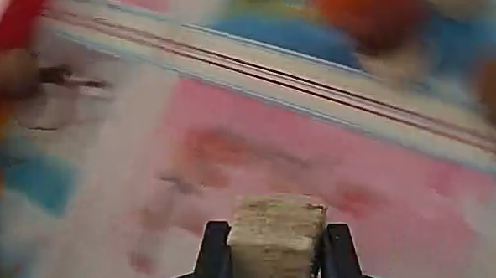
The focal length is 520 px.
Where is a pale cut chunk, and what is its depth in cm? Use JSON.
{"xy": [275, 231], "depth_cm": 11.5}
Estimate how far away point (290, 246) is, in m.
0.111
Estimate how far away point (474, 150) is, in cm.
16.2
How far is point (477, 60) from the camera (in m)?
0.174
